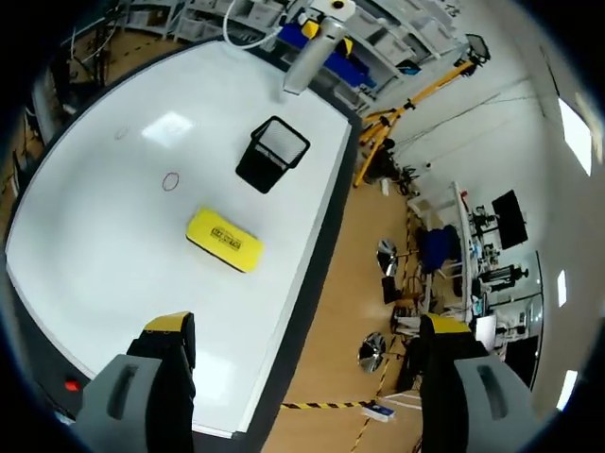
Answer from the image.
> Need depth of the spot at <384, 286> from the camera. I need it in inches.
66.2 in.
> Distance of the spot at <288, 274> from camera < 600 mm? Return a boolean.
True
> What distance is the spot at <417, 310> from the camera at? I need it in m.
1.686 m.
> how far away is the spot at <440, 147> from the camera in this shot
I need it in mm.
2054 mm.
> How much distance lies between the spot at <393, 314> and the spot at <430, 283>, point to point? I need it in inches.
22.9 in.
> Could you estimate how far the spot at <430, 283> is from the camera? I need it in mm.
1807 mm.
